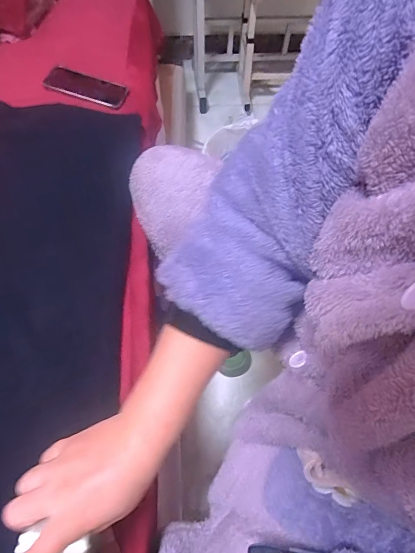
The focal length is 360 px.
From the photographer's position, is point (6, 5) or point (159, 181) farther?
point (6, 5)

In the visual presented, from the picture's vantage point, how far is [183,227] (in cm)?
53.8

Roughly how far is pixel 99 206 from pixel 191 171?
0.532 ft

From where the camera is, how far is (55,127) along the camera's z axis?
650 millimetres

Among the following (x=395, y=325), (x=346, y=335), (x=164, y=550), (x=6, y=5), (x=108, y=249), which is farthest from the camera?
(x=6, y=5)

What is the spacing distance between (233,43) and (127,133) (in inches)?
43.35

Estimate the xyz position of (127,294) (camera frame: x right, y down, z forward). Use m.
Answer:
(-0.117, 0.027, 0.517)

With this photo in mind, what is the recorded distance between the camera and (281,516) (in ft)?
1.12

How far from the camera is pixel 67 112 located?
676 mm

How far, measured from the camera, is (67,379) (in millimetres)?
459

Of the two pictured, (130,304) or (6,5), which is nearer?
(130,304)

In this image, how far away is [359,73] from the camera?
0.713 ft

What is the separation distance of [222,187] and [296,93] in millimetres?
104

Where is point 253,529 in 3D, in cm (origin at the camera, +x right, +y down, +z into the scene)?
(4.7, 25.9, 36.4)

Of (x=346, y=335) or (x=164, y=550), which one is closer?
(x=346, y=335)

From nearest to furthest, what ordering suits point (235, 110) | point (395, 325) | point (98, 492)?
point (395, 325) → point (98, 492) → point (235, 110)

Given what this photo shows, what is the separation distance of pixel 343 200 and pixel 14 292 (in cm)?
41.2

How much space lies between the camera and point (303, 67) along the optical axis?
246 millimetres

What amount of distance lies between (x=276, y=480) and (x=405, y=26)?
1.251 ft

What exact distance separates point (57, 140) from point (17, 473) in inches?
20.88

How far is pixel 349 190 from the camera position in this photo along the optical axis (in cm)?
26.5

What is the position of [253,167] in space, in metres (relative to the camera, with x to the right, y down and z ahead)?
(0.038, -0.092, 0.298)

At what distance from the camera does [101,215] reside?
56.4 centimetres
